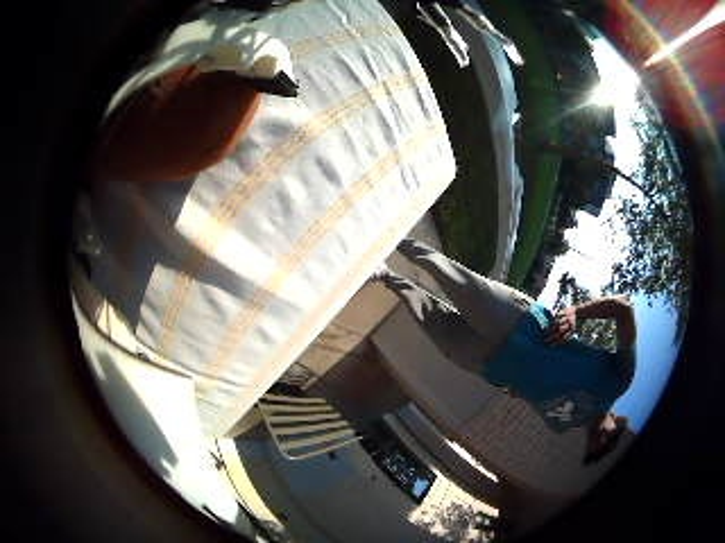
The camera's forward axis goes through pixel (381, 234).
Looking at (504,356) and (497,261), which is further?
(497,261)

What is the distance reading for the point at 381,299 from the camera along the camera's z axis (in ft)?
4.863

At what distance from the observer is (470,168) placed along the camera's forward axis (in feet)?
4.915

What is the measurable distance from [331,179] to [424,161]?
0.116 m

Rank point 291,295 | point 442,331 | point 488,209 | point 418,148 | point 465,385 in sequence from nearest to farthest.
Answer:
point 291,295
point 418,148
point 442,331
point 465,385
point 488,209

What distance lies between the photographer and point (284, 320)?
0.152 metres

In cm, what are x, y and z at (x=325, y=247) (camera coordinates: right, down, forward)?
(-4.8, -0.1, 15.2)

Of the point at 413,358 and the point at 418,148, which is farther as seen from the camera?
the point at 413,358

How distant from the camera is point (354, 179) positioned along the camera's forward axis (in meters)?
0.143

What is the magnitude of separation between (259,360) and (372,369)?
236.3 centimetres

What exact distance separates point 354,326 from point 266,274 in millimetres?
1453

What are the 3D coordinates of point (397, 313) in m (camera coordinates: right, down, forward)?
(0.197, 0.643, 1.648)

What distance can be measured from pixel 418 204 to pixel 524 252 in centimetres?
581.3

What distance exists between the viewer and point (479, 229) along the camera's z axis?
216.0 centimetres

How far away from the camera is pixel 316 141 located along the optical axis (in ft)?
0.363

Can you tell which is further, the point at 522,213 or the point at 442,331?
the point at 522,213

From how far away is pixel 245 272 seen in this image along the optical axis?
0.115 meters

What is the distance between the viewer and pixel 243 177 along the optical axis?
0.299 feet

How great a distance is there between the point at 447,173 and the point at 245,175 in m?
0.231

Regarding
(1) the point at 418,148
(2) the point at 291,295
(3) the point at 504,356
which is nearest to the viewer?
(2) the point at 291,295

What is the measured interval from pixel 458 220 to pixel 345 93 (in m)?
1.861

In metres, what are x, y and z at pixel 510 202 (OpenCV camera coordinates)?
(2.567, -0.903, 2.704)

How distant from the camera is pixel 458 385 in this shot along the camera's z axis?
3.271 feet
